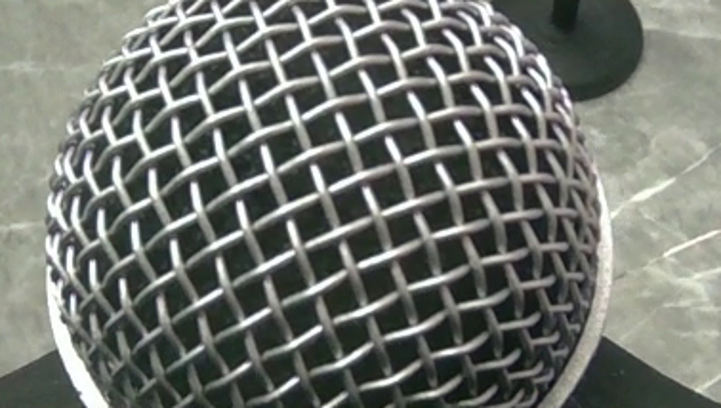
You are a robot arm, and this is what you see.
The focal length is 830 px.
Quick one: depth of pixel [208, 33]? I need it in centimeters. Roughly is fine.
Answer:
About 7 centimeters.
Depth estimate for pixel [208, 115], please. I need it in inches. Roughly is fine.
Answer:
About 3 inches.
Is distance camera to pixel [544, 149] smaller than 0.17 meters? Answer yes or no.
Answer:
Yes.
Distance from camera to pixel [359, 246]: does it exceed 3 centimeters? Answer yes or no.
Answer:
Yes.
